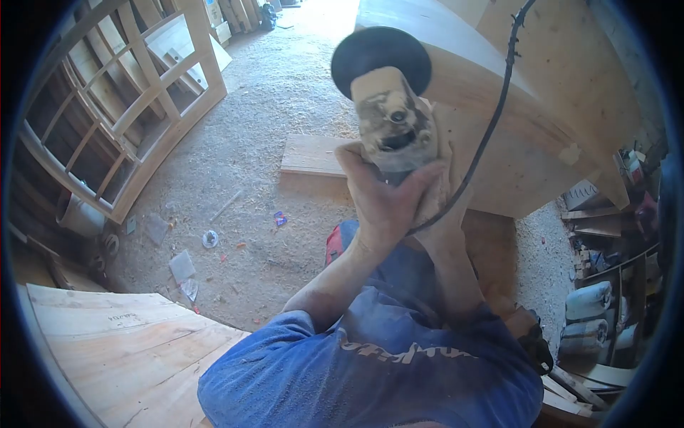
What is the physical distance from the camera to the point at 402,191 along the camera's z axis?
0.224 metres

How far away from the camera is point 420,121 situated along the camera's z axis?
0.175 metres

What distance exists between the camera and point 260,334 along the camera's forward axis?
10.06 inches

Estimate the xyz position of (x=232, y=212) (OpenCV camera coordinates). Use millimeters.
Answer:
(-511, 7, 931)

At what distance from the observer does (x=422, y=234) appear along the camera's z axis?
265 millimetres

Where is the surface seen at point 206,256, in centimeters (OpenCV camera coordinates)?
(-61.8, 21.0, 84.3)

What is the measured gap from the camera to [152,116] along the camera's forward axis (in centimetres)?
99.6

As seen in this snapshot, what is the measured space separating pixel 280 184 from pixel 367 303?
2.353ft

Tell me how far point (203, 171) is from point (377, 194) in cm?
110.4

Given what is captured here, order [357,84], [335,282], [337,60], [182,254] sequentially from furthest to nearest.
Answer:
1. [182,254]
2. [335,282]
3. [337,60]
4. [357,84]

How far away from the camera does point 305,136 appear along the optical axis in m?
1.086

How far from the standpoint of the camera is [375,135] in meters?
0.195

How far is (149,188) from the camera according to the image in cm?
88.4

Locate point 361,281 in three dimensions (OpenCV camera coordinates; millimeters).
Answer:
(29, 103, 307)

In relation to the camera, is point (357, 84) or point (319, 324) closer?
point (357, 84)

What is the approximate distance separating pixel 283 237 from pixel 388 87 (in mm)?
846

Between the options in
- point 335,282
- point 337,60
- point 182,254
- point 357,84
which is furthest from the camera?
point 182,254

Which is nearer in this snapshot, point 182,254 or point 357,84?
point 357,84

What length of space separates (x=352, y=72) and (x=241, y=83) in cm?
148.1

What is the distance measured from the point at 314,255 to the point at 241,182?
0.503 m

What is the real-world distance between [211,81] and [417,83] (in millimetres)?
1438

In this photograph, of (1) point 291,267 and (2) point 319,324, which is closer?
(2) point 319,324

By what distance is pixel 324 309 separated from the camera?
32.6cm
